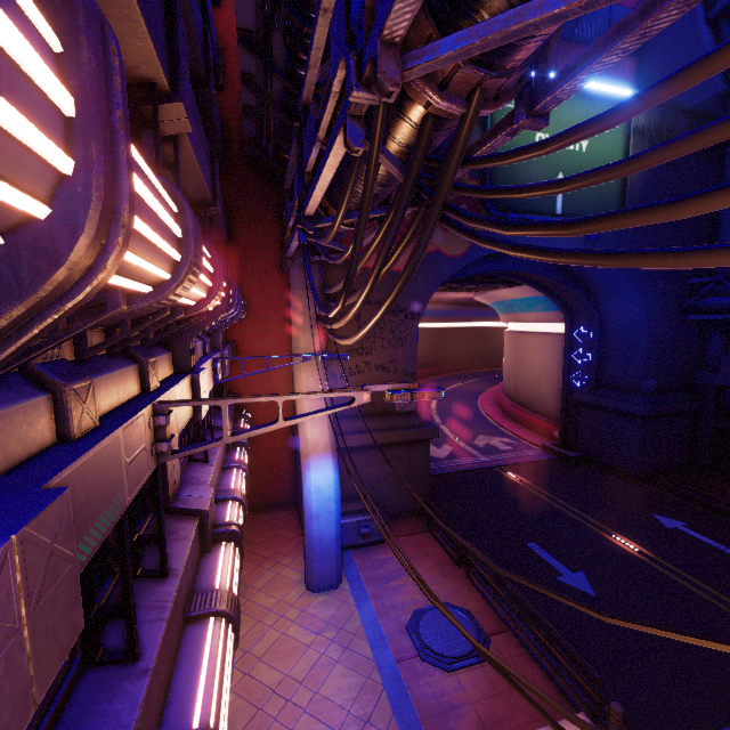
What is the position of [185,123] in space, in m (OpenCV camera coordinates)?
(-2.86, -3.83, 5.80)

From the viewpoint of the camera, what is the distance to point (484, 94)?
3723 mm

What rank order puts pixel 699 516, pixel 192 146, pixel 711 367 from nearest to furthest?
pixel 192 146 < pixel 699 516 < pixel 711 367

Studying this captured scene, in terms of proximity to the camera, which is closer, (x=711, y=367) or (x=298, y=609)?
(x=298, y=609)

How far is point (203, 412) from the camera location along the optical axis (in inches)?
235

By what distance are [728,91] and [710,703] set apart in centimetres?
2335

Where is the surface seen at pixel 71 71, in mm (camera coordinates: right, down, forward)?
(-831, -831, 1033)

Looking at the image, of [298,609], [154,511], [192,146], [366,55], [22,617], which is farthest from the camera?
[298,609]

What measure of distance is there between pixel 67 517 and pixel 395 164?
494 cm

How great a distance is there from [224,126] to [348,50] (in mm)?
13055

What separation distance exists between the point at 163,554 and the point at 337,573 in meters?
8.61

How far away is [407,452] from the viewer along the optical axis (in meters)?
15.8

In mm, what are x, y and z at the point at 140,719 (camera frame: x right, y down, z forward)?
(-1822, 2879, 2967)

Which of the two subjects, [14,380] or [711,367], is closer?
[14,380]

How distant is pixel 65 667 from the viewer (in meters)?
3.05

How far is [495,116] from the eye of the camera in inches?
591

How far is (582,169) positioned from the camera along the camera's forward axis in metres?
16.5

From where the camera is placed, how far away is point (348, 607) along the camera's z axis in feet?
35.9

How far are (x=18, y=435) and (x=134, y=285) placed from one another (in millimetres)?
1059

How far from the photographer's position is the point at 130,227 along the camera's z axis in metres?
1.35

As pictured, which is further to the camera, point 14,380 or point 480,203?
point 480,203

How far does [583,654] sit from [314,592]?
7.59m

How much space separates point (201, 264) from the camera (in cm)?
289
